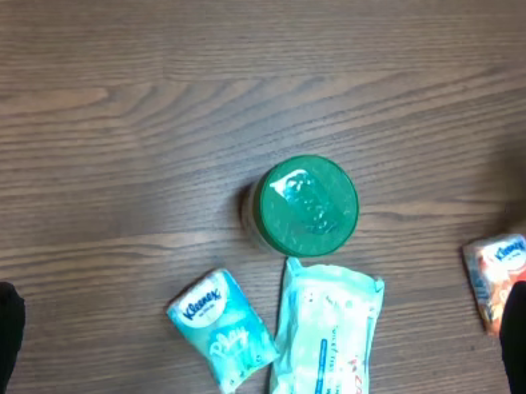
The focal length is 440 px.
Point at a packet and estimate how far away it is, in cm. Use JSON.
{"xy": [502, 262], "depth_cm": 34.7}
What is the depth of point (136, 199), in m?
0.341
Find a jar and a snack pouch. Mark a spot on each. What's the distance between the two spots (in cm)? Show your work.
Jar: at (299, 205), depth ≈ 27.0 cm
Snack pouch: at (333, 295), depth ≈ 32.4 cm
Difference in the image plane ≈ 8.1 cm
Depth difference = 32.4 - 27.0 = 5.4 cm
Distance = √(difference in the image plane² + depth difference²) = √(8.1² + 5.4²) = 9.7 cm
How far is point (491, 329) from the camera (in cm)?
35.4
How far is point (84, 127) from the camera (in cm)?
34.6
